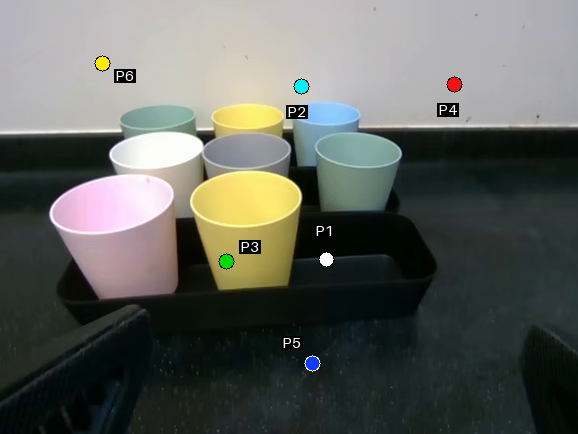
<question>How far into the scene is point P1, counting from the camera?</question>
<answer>Around 34.3 cm.</answer>
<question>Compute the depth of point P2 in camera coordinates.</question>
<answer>Around 45.0 cm.</answer>
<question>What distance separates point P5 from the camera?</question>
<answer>Around 25.9 cm.</answer>
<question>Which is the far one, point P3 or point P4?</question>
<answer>Point P4.</answer>
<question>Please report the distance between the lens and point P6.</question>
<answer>Around 44.0 cm.</answer>
